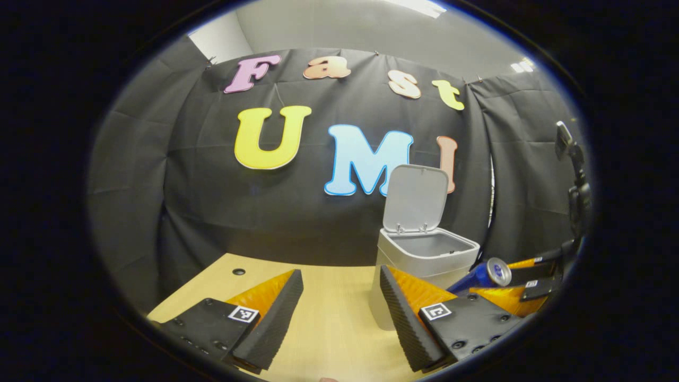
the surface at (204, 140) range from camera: 660 mm
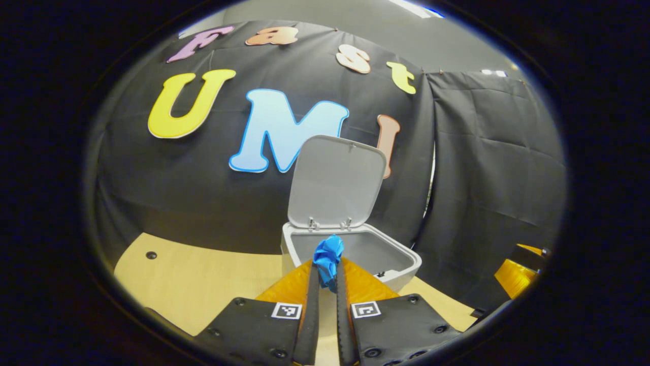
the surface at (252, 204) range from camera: 556 mm
